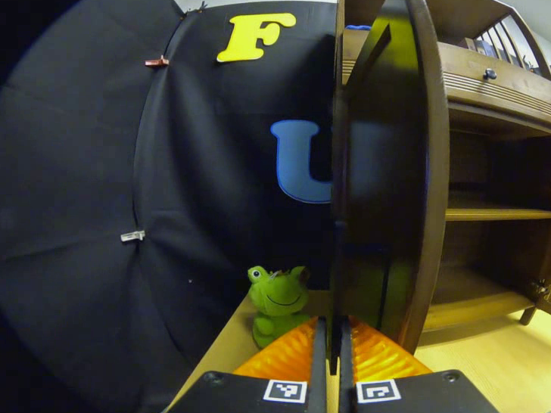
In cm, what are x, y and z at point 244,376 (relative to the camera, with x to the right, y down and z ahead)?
(-1.7, 7.1, 6.9)

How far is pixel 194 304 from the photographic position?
89.8 centimetres

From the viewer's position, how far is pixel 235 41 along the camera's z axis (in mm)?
747

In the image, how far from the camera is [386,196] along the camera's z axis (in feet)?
0.498

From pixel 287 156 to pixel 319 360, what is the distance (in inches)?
29.79

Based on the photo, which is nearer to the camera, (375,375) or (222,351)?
(375,375)

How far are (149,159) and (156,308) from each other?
633mm

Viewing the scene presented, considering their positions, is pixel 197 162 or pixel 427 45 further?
pixel 197 162

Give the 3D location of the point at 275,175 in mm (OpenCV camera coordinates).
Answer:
(-3, -120, 817)

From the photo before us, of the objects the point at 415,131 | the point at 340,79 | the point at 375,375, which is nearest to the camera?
the point at 375,375

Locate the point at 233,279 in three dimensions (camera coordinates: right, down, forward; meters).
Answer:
(-0.174, 0.317, 0.897)

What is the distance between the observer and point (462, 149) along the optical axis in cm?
58.7

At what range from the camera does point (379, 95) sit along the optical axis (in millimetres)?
161

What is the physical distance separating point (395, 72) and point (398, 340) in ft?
0.617

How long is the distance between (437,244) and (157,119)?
953 mm

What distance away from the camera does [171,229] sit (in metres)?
0.838

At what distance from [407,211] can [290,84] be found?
81.4 centimetres

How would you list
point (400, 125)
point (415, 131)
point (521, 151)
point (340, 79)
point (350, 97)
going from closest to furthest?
point (415, 131), point (400, 125), point (350, 97), point (340, 79), point (521, 151)

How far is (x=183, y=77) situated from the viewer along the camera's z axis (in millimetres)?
771

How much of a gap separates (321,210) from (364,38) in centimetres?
61.2

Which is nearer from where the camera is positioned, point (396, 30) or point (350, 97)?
point (396, 30)

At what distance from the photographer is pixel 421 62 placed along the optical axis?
0.080m

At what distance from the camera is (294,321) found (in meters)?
0.510
